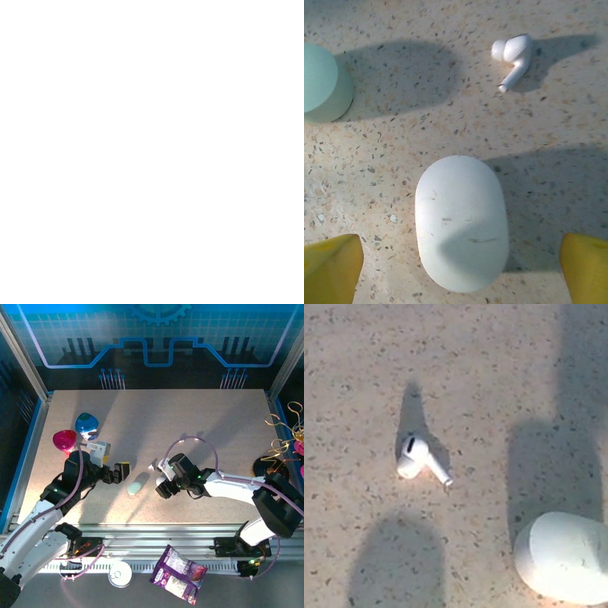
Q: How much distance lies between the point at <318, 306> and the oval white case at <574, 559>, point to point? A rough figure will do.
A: About 0.20 meters.
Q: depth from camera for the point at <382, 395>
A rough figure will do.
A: About 0.34 meters.
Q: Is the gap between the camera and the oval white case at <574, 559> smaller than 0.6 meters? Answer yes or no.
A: Yes.
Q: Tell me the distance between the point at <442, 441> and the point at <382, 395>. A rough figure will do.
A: About 0.04 meters.
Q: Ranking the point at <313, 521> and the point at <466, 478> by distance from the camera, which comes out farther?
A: The point at <466, 478>.
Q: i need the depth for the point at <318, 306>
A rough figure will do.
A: About 0.34 meters.
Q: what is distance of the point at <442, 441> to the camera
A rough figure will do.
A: About 0.34 meters.
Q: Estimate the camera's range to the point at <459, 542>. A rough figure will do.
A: About 0.32 meters.
